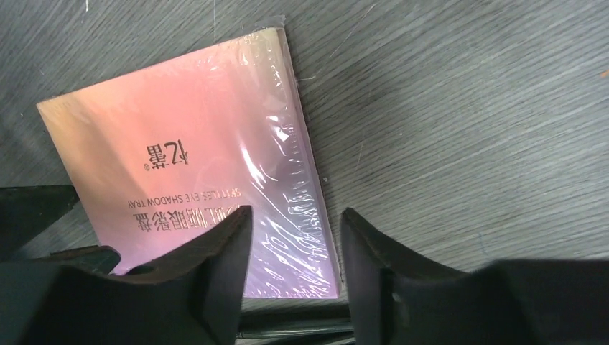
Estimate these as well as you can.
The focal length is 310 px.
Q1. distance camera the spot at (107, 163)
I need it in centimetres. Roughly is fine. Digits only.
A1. 19

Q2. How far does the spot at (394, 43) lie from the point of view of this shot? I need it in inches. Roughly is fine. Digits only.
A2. 5

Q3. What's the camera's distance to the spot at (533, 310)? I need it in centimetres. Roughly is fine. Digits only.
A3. 3

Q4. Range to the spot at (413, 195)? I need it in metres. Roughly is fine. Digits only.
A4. 0.16

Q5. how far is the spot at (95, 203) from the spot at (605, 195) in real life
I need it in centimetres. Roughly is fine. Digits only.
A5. 28

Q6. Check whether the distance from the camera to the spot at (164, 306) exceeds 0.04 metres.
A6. yes

